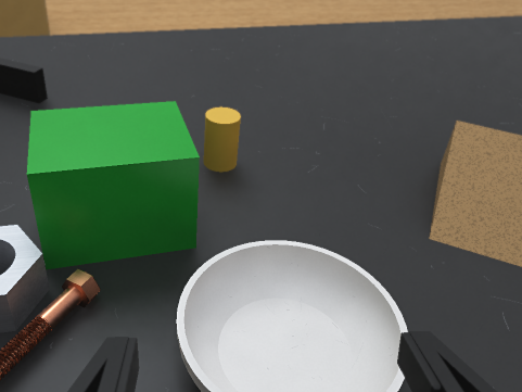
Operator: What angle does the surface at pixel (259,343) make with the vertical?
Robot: 90 degrees.
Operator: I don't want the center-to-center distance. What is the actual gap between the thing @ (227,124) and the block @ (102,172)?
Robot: 1.0 inches.
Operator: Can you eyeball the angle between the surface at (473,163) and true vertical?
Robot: 69 degrees.
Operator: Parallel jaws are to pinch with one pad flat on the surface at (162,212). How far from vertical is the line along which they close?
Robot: 90 degrees.
